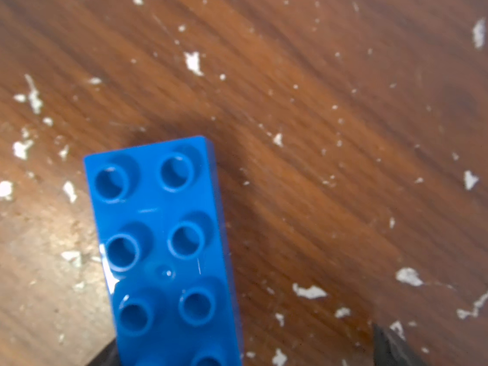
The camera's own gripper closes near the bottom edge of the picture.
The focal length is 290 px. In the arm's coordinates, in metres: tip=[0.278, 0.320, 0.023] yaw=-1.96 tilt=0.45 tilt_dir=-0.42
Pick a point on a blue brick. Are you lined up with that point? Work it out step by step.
Blue brick: at (154, 186)
Going straight down, the gripper lands at: (250, 344)
Error right in the image ~ -0.025 m
Error up in the image ~ 0.051 m
Image right, in the arm's axes = (cos(yaw), sin(yaw)) = (cos(-1.96), sin(-1.96)) = (-0.379, -0.925)
Image up, in the arm's axes = (-sin(yaw), cos(yaw)) = (0.925, -0.379)
Move = error right * image right + error up * image up = -0.025 * (-0.379, -0.925) + 0.051 * (0.925, -0.379) = (0.057, 0.004) m
Goal = tip + move = (0.278, 0.320) + (0.057, 0.004) = (0.335, 0.324) m
Distance to move = sqrt(0.057**2 + 0.004**2) = 0.057 m
Lined up (within 0.02 m)? 0.057 >= 0.02, so no
